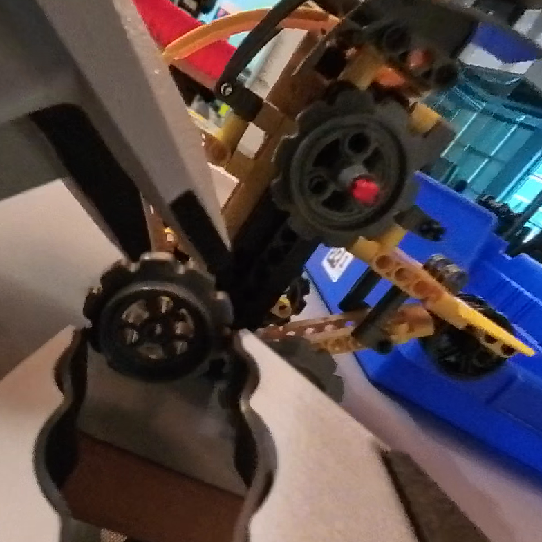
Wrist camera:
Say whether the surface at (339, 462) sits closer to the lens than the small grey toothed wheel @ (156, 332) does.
yep
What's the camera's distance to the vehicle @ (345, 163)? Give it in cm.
17.6 cm
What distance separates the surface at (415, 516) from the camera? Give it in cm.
8.1 cm
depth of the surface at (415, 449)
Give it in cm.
28.5 cm
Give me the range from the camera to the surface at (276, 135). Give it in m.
0.190 m
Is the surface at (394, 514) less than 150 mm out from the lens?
yep
